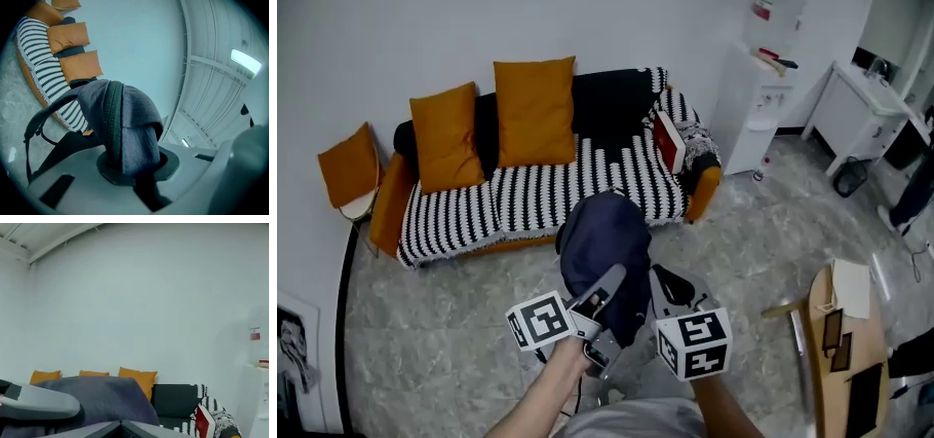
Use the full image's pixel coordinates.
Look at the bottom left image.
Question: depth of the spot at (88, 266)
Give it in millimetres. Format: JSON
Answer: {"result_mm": 1602}

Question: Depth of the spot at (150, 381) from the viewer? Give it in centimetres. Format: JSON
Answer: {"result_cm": 103.6}

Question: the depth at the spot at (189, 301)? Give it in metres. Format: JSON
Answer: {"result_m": 1.239}

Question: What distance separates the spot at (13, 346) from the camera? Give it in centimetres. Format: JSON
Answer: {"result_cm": 138.5}

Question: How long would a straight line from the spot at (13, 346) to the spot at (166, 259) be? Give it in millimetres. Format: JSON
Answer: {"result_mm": 2389}

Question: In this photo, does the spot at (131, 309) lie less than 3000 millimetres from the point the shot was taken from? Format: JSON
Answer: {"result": true}

